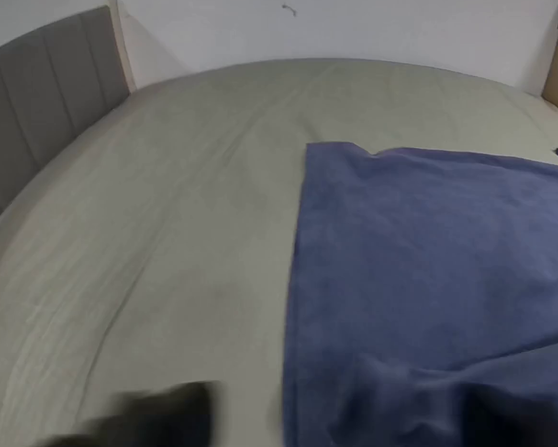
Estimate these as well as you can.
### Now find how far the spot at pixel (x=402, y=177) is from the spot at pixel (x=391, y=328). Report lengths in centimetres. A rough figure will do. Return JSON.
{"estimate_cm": 16}

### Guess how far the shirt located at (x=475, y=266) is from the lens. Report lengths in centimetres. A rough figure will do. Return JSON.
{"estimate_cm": 15}

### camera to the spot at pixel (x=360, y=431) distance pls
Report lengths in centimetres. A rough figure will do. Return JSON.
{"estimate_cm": 10}

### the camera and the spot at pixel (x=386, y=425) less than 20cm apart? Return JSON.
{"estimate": true}

